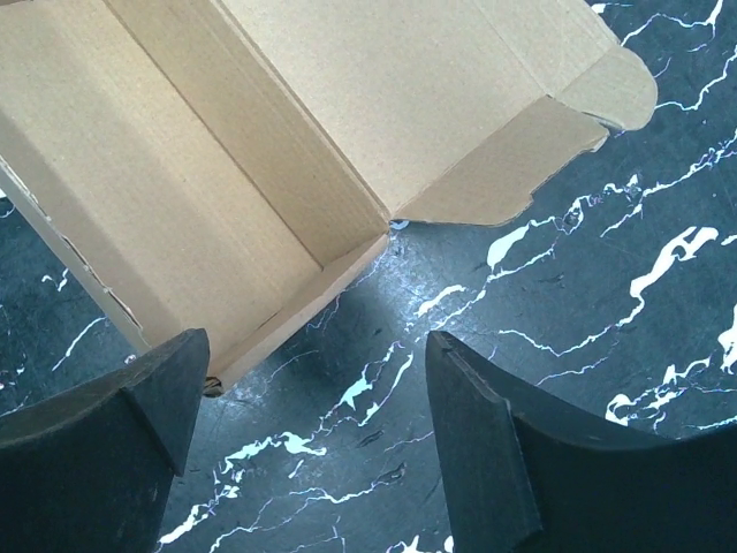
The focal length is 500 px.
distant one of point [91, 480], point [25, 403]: point [25, 403]
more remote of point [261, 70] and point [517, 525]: point [261, 70]
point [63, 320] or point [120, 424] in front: point [120, 424]
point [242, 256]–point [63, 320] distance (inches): 3.8
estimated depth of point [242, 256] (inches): 8.6
